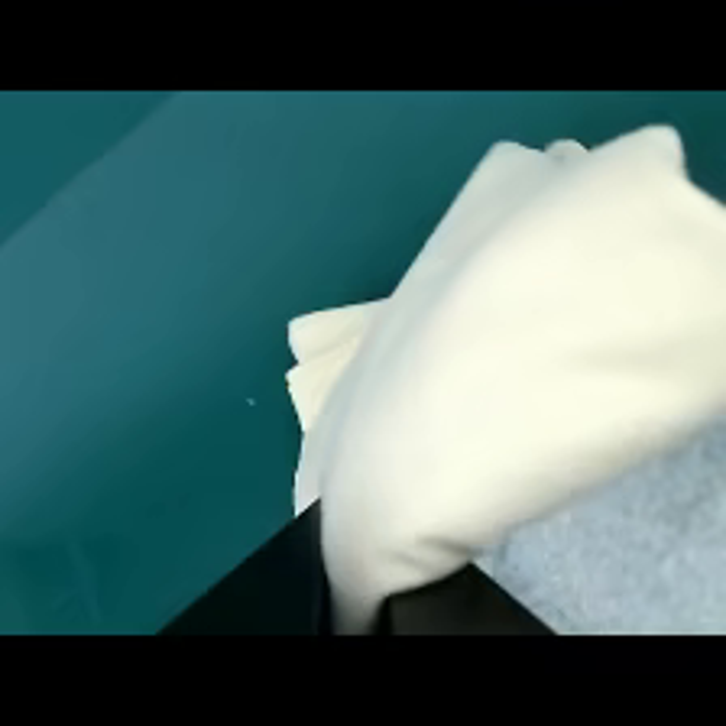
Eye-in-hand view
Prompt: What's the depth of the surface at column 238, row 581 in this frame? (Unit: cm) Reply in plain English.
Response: Estimated at 12.0 cm.

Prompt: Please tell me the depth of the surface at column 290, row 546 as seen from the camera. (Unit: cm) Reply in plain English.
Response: It's roughly 13.5 cm from the lens.

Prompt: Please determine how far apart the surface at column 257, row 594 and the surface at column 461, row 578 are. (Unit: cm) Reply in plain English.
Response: 3.3 cm or so.

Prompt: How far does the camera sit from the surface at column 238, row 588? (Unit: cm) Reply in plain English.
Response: 11.7 cm.

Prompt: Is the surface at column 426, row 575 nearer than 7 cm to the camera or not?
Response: No

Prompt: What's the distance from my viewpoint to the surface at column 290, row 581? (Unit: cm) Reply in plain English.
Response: It's about 12.1 cm away.

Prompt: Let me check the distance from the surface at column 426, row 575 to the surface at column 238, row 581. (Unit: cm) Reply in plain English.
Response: Best guess: 3.0 cm.

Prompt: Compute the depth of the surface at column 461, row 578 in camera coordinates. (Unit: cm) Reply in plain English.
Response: Maybe 11.9 cm.

